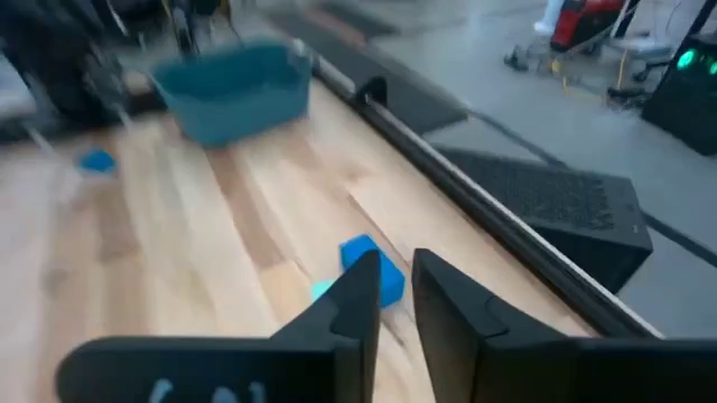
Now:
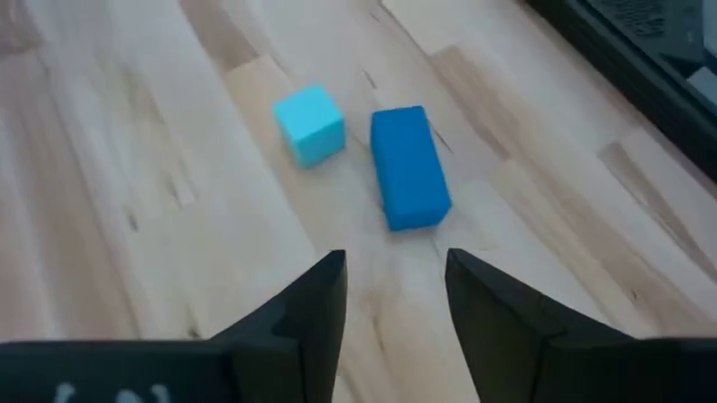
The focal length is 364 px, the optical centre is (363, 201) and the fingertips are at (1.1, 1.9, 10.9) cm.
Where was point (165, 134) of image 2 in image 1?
[211, 310]
